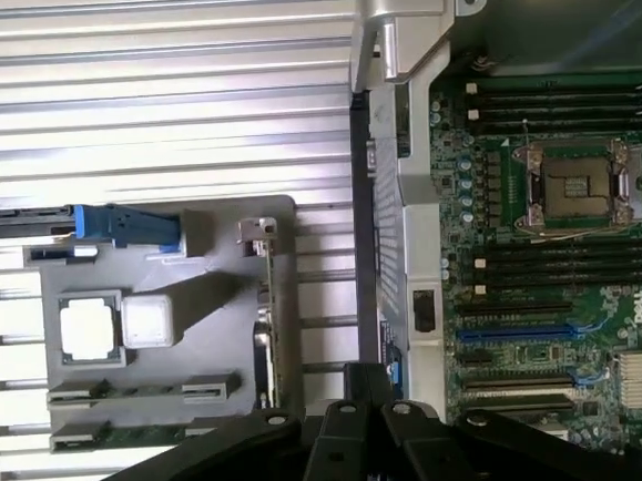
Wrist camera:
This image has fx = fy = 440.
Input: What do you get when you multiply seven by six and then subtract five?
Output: The result is 37.
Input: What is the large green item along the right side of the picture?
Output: It is a computer motherboard.
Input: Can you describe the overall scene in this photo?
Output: A computer case with a green circuit board inside lies open on the right. On the left, a grey tray holding several computer-like parts rests on a ribbed metallic surface. Black gripper fingers reach in from the bottom edge.
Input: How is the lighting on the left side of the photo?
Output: Very bright, with overexposed areas
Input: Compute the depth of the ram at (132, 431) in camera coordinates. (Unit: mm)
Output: About 366 mm
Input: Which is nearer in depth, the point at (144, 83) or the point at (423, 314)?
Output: The point at (423, 314)
